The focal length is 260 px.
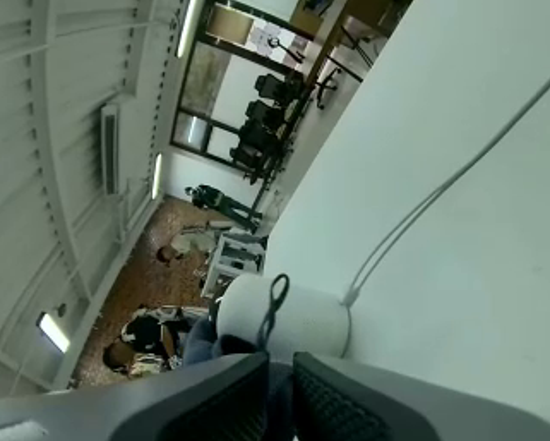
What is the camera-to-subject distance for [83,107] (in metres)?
2.583

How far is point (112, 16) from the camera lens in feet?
7.440

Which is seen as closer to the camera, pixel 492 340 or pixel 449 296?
pixel 492 340

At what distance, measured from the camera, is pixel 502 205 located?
0.106 meters

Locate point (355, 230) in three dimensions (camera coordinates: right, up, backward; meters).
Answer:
(0.080, -0.010, -0.249)

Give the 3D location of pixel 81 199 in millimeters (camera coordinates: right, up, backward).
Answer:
(-2795, 312, -3270)

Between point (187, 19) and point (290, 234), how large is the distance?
14.257ft

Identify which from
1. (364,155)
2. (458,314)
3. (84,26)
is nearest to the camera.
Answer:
(458,314)

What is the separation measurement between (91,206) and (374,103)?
444.8cm

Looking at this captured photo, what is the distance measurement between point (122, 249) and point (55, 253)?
1.632m

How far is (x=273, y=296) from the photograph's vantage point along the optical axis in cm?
19.5

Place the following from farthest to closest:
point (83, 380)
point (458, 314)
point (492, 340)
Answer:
1. point (83, 380)
2. point (458, 314)
3. point (492, 340)

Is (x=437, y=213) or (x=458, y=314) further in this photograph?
(x=437, y=213)

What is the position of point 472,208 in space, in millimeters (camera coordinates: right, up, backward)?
(111, 8, -125)

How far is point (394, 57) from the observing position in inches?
11.39

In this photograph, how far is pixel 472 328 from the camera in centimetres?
10.0

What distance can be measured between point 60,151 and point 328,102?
135.96 inches

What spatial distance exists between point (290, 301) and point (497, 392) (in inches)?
5.78

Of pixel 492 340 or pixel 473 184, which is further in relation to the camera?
pixel 473 184

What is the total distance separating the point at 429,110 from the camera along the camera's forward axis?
0.626ft

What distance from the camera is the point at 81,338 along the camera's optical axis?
11.687 feet

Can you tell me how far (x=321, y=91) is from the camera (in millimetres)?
3437

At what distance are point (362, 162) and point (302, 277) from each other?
16.7cm
